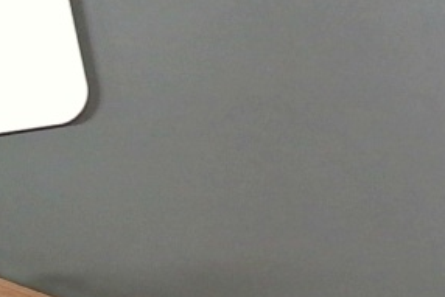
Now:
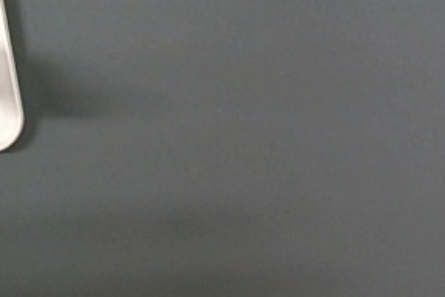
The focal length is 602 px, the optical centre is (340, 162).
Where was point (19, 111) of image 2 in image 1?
[84, 85]
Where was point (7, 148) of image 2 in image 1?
[74, 120]
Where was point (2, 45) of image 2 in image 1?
[66, 24]
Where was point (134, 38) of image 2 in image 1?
[186, 7]
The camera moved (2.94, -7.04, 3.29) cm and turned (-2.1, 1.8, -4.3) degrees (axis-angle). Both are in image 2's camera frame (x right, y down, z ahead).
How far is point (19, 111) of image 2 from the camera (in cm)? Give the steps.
Match in image 1: (84, 85)
Lens distortion: small
Without the rotation = (84, 85) rotated by (2.1, -1.8, 4.3) degrees = (67, 41)
Disparity in y = 41 - 111 = -70 px
Pixels from centre = 41 - 162 = -121 px
Depth = (focal length × move down - pixels from centre × move ahead) / disparity = (602 × (-7.04) - (-121) × 3.29) / (-70) = (-4238.08 - (-398.09)) / (-70) = -3839.99 / (-70) = 54.9 cm
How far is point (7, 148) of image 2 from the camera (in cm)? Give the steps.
Match in image 1: (74, 120)
Lens distortion: small
Without the rotation = (74, 120) rotated by (2.1, -1.8, 4.3) degrees = (55, 76)
Disparity in y = 76 - 148 = -72 px
Pixels from centre = 76 - 162 = -86 px
Depth = (focal length × move down - pixels from centre × move ahead) / disparity = (602 × (-7.04) - (-86) × 3.29) / (-72) = (-4238.08 - (-282.94)) / (-72) = -3955.14 / (-72) = 54.9 cm
